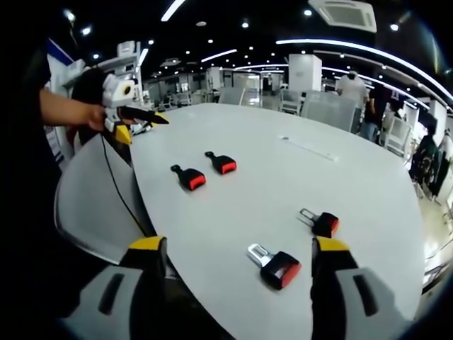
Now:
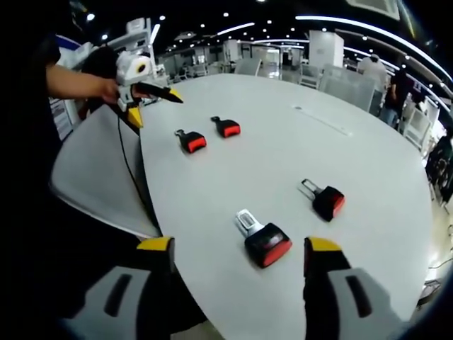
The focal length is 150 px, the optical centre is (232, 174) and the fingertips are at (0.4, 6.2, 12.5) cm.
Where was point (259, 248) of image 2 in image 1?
[275, 274]
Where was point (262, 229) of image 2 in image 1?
[274, 258]
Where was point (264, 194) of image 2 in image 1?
[268, 226]
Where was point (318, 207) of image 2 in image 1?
[317, 231]
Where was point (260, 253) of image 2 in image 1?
[276, 278]
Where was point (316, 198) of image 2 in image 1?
[314, 224]
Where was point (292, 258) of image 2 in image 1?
[303, 277]
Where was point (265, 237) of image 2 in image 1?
[278, 264]
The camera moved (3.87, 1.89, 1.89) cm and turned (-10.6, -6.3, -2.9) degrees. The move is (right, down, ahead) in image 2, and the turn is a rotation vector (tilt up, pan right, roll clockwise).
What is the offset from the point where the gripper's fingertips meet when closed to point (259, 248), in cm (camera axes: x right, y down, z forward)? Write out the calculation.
Same point in image 1: (275, 274)
Lens distortion: too large to triangulate
Depth by eye ≈ 15.5 cm
Right of the camera ≈ 3.1 cm
Down from the camera ≈ 8.6 cm
From the fingertips = (right, down, depth) - fingertips = (3.1, 8.6, 15.5) - (0.4, 6.2, 12.5) = (2.7, 2.4, 3.0) cm
Between the fingers? no
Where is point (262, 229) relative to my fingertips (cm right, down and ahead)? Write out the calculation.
Same point in image 1: (274, 258)
Lens distortion: too large to triangulate
Depth by eye ≈ 17.6 cm
Right of the camera ≈ 3.8 cm
Down from the camera ≈ 7.0 cm
From the fingertips = (right, down, depth) - fingertips = (3.8, 7.0, 17.6) - (0.4, 6.2, 12.5) = (3.4, 0.8, 5.1) cm
Between the fingers? no
